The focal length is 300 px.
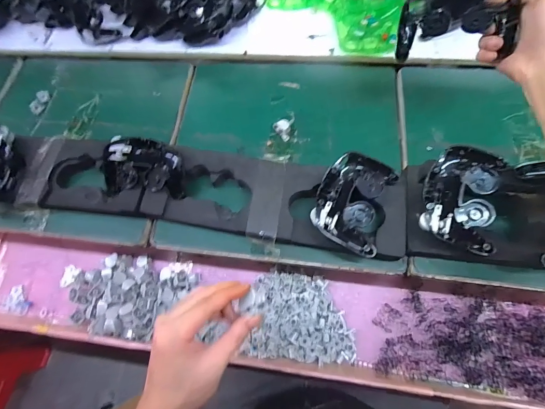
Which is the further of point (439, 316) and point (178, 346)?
point (439, 316)

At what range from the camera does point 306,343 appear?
0.471 metres

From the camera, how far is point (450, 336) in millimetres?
488

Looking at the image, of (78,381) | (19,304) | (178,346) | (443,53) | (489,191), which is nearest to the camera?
(178,346)

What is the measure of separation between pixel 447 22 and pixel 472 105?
0.214 metres

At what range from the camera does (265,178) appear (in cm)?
46.9

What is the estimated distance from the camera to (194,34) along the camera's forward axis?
2.003 ft

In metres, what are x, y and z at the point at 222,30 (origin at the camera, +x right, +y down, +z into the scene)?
(-0.105, -0.361, 0.610)

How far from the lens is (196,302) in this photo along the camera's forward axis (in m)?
0.295

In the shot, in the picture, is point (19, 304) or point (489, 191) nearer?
point (489, 191)

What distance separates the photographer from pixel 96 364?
1.360 m

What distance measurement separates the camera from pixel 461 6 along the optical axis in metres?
0.415

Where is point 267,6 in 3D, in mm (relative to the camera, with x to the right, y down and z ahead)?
(-13, -442, 664)

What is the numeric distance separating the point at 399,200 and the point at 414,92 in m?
0.285

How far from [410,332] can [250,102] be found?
1.604ft

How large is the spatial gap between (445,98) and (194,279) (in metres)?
0.580

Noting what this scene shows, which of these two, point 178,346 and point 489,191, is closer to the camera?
point 178,346

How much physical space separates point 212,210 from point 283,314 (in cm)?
20.4

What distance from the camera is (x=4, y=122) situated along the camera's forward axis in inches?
23.04

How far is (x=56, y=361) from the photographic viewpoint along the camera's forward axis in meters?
1.192

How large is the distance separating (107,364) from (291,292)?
136.7 centimetres

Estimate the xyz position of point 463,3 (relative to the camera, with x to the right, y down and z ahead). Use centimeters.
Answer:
(25.3, -26.9, 41.4)

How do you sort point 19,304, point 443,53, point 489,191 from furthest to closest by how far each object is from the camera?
point 443,53 > point 19,304 > point 489,191
